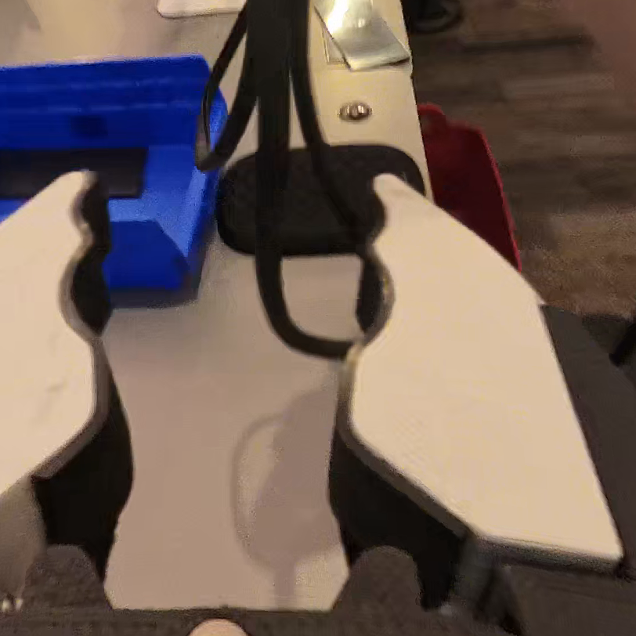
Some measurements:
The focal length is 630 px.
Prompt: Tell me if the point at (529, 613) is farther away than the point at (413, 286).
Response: no

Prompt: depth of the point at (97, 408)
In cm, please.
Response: around 7.4 centimeters

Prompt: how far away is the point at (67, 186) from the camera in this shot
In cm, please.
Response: around 11.1 centimeters

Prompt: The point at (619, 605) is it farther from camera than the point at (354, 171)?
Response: no

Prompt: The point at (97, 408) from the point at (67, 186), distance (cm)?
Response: around 5.5 centimeters

